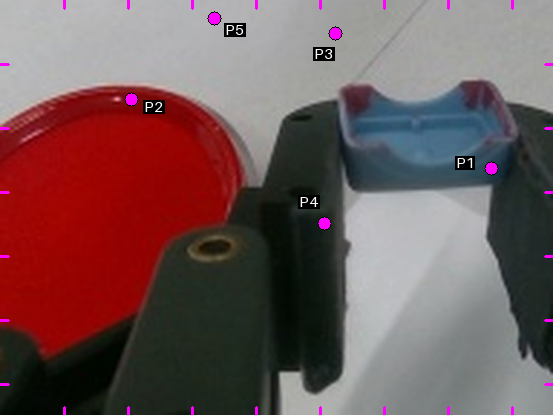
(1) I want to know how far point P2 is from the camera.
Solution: 16.8 cm
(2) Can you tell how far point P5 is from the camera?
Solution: 20.2 cm
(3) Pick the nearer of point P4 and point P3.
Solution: Point P4
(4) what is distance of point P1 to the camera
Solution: 8.7 cm
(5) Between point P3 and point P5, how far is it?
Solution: 4.0 cm
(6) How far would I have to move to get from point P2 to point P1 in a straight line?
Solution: 10.8 cm
